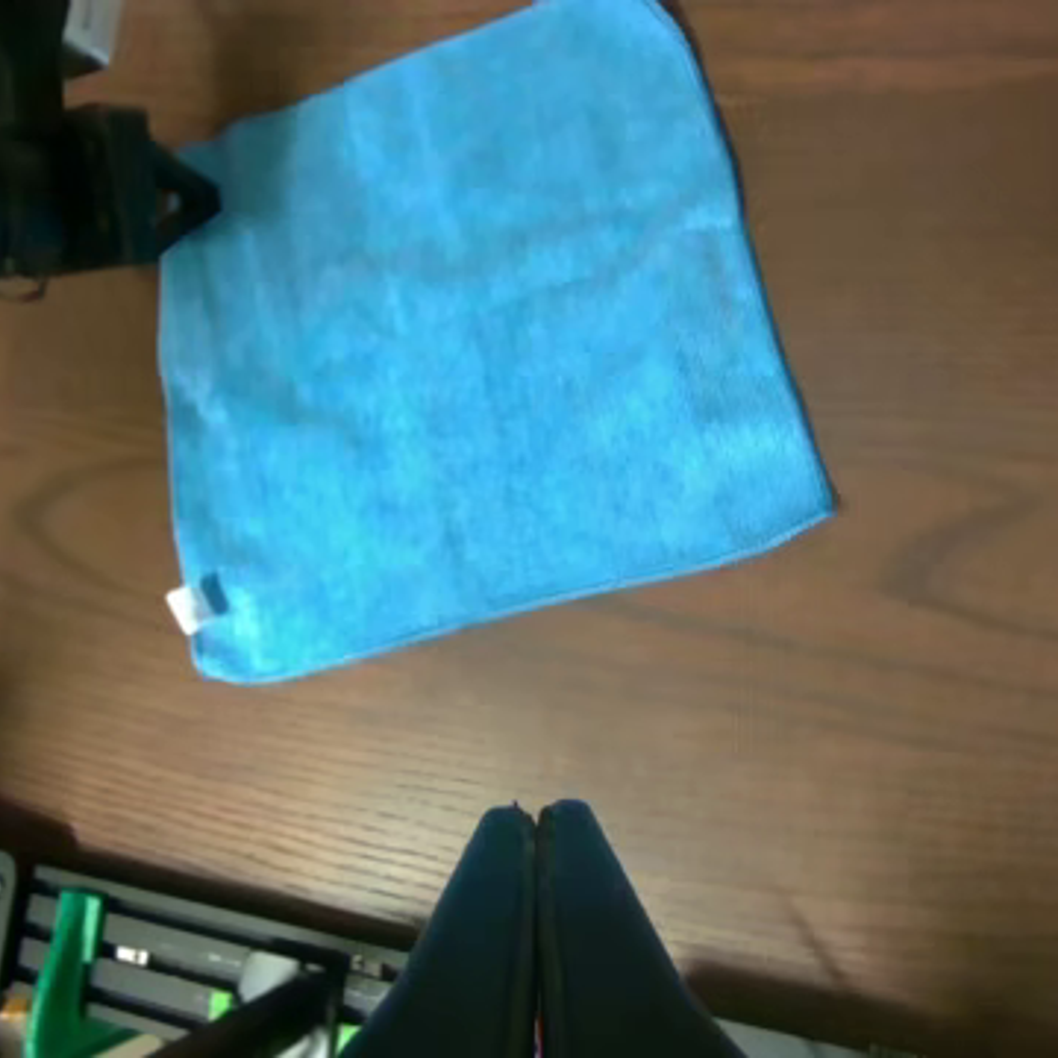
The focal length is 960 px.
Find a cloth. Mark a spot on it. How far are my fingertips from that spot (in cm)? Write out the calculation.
Where the fingertips would meet: pixel (520, 874), depth ~ 9.5 cm
Cloth: pixel (489, 424), depth ~ 44.0 cm
Forward = object depth - fingertip depth = 44.0 - 9.5 = 34.5 cm
Right of the fingertips ~ -1.5 cm
Down from the fingertips ~ -8.1 cm
Distance = sqrt(forward**2 + right**2 + down**2) = sqrt(34.5**2 + (-1.5)**2 + (-8.1)**2) = 35.5 cm
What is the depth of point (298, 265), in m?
0.487
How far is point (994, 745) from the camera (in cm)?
35.9
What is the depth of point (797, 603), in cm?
38.9
